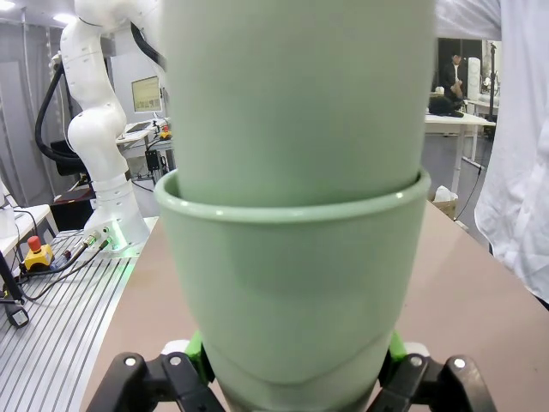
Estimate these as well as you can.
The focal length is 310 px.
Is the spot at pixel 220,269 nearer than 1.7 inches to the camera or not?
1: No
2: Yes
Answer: 1: No
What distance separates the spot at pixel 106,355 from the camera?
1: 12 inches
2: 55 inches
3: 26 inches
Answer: 1: 12 inches
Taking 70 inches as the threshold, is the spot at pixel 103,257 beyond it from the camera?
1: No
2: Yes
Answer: 1: No
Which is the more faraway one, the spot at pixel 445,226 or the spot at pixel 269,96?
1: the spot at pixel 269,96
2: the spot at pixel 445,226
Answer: 2: the spot at pixel 445,226
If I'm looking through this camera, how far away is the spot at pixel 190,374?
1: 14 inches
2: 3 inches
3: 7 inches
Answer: 2: 3 inches
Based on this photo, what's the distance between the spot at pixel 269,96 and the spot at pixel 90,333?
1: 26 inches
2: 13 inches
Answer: 1: 26 inches
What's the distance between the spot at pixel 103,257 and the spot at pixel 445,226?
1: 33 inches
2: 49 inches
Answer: 1: 33 inches
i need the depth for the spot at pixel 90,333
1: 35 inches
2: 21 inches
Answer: 2: 21 inches
